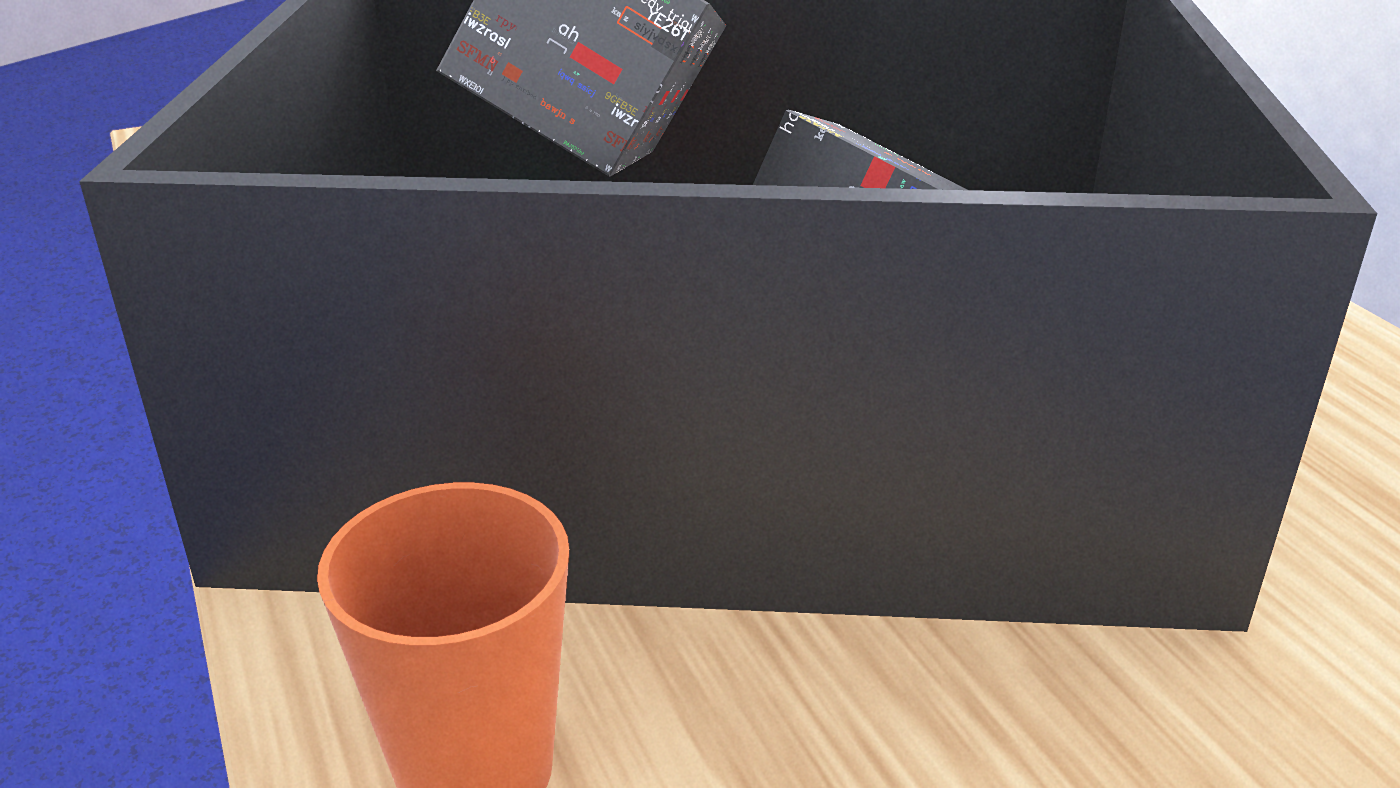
<question>What's the z-distance of the spot at 7,629 from the camera?</question>
<answer>1709 mm, roughly.</answer>
<question>Looking at this photo, what's the depth of the cup @ 446,587?</question>
<answer>The camera is 419 mm from the cup @ 446,587.</answer>
<question>Of the spot at 787,23 and the box @ 585,68, which lies nearer to the camera?</question>
<answer>That would be the box @ 585,68.</answer>
<question>Which one is closer to the lens, the spot at 46,283 or the spot at 390,197, in this image?</question>
<answer>The spot at 390,197, by the look of it.</answer>
